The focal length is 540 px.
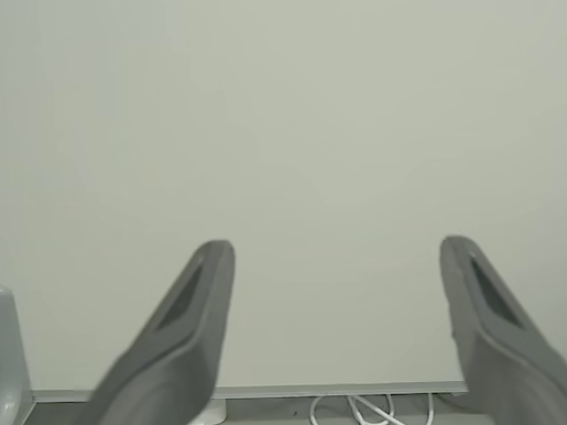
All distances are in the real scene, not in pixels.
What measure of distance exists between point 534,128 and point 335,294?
346 mm

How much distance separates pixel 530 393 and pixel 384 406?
0.866m

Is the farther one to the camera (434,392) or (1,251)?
(434,392)

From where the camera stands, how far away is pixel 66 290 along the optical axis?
2.439ft

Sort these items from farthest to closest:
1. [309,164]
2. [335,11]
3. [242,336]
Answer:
[242,336] > [309,164] > [335,11]

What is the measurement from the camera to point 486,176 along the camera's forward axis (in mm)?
682

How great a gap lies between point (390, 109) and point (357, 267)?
21.8cm

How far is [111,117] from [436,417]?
0.655 m

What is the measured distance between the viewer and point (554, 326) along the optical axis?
0.767m

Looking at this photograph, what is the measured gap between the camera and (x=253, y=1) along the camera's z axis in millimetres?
612

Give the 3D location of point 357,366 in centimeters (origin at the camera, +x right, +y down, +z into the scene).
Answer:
(11.1, 22.8, 78.9)

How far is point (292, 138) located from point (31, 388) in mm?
514

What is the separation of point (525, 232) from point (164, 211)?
48.4cm

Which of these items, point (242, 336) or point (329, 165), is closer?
point (329, 165)

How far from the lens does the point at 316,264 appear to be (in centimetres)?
72.9

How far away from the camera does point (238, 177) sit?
0.685 metres

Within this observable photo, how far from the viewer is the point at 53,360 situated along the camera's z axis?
78.5cm

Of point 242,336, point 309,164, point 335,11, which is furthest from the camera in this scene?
point 242,336

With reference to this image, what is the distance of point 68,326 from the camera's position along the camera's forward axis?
764mm

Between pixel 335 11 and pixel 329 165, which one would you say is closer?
pixel 335 11

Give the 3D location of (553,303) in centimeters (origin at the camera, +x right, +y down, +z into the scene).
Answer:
(40.1, 13.5, 75.3)

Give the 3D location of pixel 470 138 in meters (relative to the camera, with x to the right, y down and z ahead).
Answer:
(0.240, -0.096, 0.665)

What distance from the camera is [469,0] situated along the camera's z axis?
60.5 centimetres
